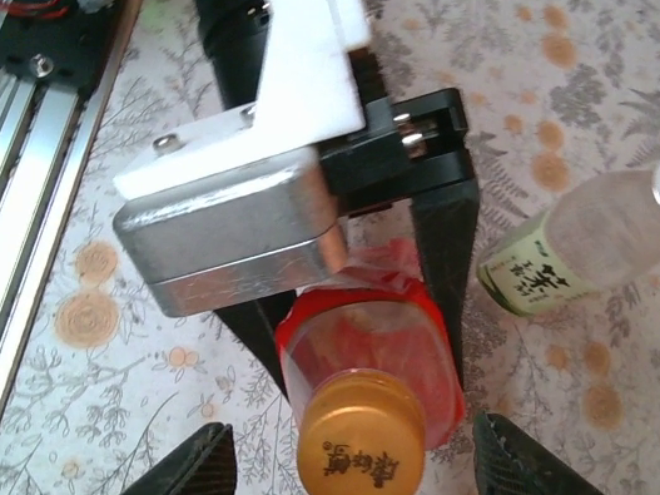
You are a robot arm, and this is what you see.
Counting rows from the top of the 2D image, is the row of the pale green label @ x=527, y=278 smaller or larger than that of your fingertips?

smaller

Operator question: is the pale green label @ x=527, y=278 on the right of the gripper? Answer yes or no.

yes

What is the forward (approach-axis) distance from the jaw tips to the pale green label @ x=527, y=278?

220 mm

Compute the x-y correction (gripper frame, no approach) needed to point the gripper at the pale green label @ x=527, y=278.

120 mm right, then 77 mm down

